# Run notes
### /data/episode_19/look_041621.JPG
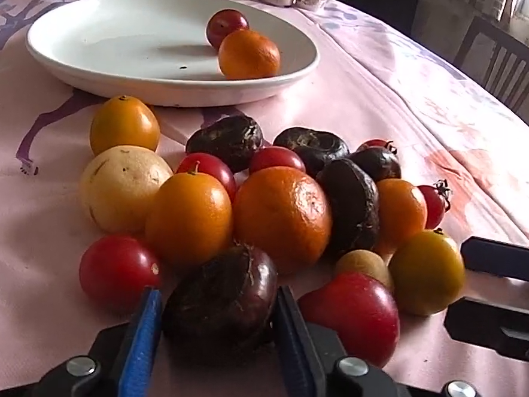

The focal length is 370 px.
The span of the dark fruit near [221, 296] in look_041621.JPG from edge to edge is 3.1 centimeters.
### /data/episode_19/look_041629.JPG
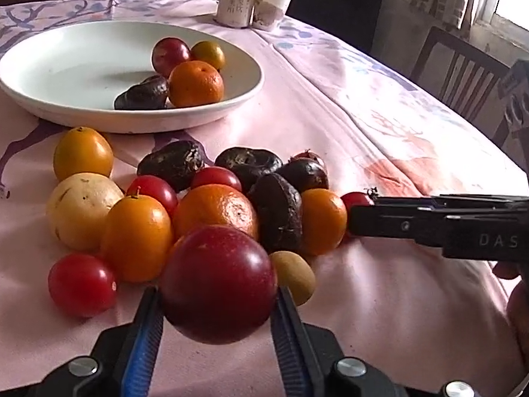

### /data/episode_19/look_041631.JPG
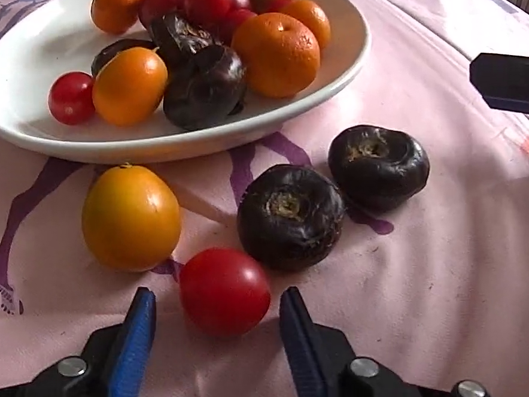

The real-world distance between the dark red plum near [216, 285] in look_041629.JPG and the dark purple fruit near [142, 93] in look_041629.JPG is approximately 19.9 centimeters.
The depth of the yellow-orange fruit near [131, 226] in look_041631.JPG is 12.1 centimeters.
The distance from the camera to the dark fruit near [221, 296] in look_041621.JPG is 10.9 centimeters.
